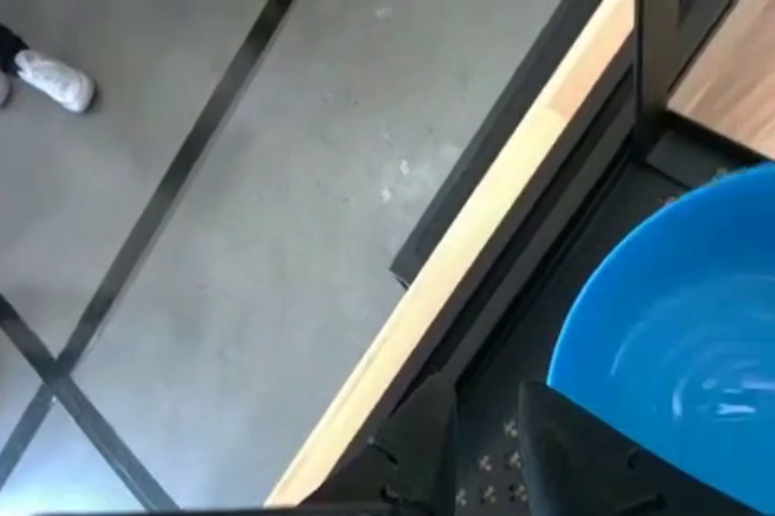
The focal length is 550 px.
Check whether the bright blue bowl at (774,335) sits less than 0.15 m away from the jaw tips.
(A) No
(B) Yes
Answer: B
